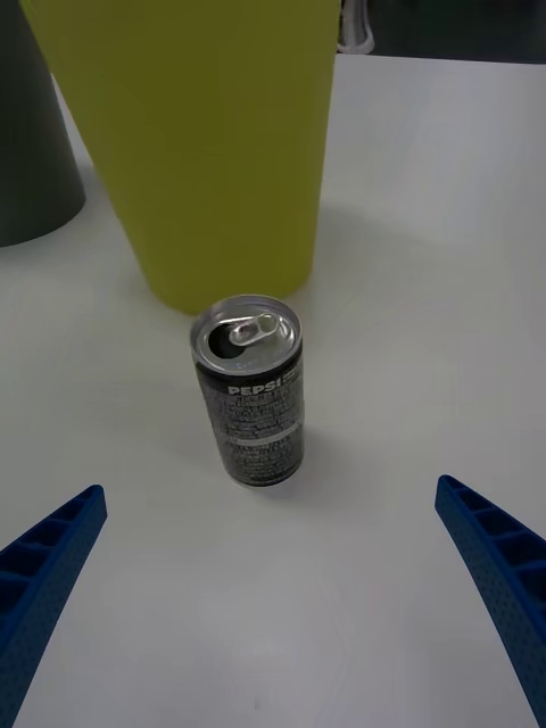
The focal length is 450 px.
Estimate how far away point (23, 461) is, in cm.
28.2
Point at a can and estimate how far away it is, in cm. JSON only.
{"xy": [253, 398], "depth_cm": 20.2}
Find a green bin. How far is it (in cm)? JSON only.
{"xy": [205, 148], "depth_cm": 26.1}
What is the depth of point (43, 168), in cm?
44.8
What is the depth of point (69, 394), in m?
0.322
